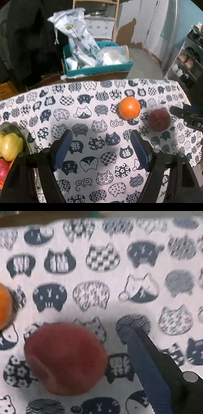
Is point (188, 398) out past 20cm from the camera?
A) No
B) Yes
Answer: A) No
Is the red peach seen at (66, 358) out past 8cm from the camera?
A) No
B) Yes
Answer: B) Yes
Is point (42, 281) out past 59cm from the camera?
A) Yes
B) No
Answer: B) No
Is point (162, 378) out past 10cm from the camera?
A) No
B) Yes
Answer: A) No
